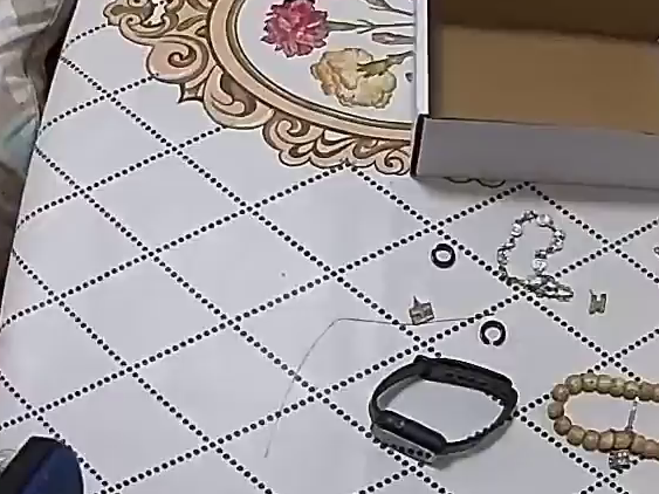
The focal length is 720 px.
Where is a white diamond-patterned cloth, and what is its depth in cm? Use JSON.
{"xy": [226, 237], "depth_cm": 40.5}
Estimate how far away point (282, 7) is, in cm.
46.4
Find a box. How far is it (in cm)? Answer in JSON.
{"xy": [557, 68], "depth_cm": 44.8}
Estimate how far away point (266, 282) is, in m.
0.396
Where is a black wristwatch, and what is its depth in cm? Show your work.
Pixel: (402, 432)
Endpoints: (374, 388), (500, 430)
Size in the image = sqrt((500 - 374)^2 + (430 - 388)^2) = 133 px
Real size: about 7.1 cm
Distance = focal length * real size / size in the image = 720 * 7.1 / 133 = 38.4 cm
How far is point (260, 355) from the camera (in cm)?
38.2
